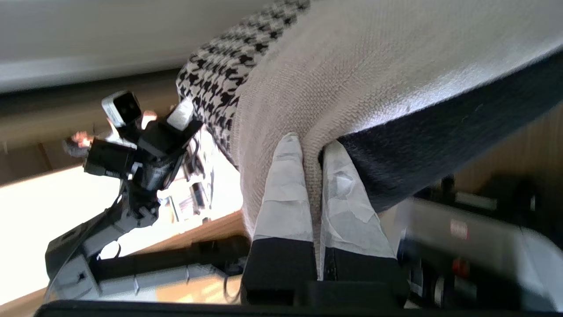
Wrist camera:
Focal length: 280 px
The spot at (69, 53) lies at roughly 52.1 centimeters from the camera.
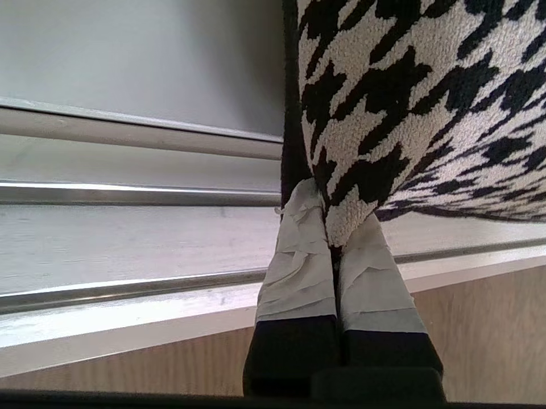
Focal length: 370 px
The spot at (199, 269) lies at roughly 19.5 centimeters from the camera.
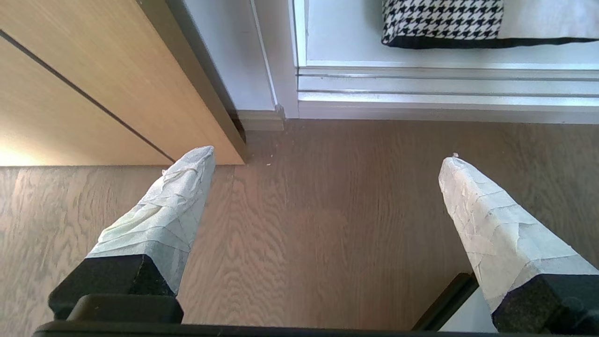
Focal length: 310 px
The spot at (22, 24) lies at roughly 29.8 centimeters from the camera.
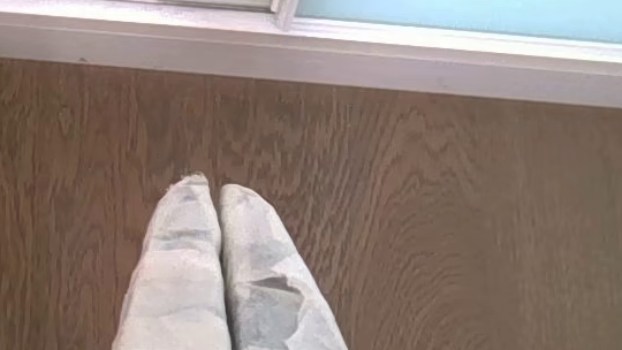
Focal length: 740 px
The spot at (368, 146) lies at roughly 76.1 centimeters from the camera.
